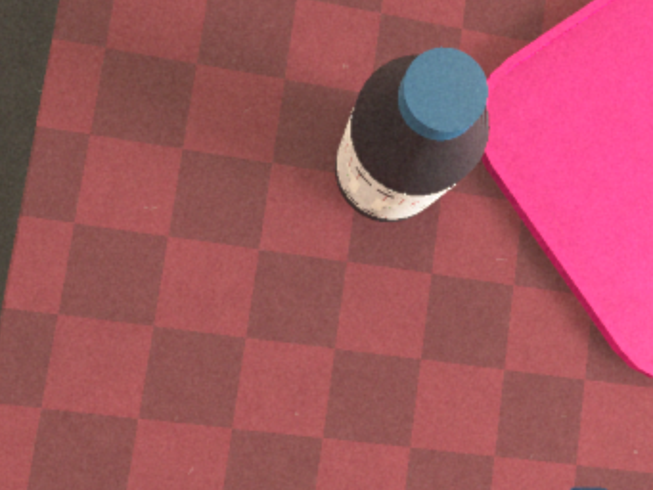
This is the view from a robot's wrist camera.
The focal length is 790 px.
I want the one farther from the camera, point (25, 167) or the bottle located at (412, 134).
point (25, 167)

Where along the depth axis is point (192, 267), counting from the camera? Report lengths in meters. Roughly is fine.
0.41

Could you estimate how far point (282, 422) is from the camera? Report lengths in meters. Roughly is fine.
0.40

please estimate depth for point (447, 22)
Report lengths in meters. Roughly is fine.
0.43

How far is the bottle located at (412, 134) to point (447, 22)? Report lengths in meters. Roughly is fine.
0.17

Straight-line distance, point (192, 267) to point (25, 167)? Report lengths in meters. Roughly is fine.
0.81

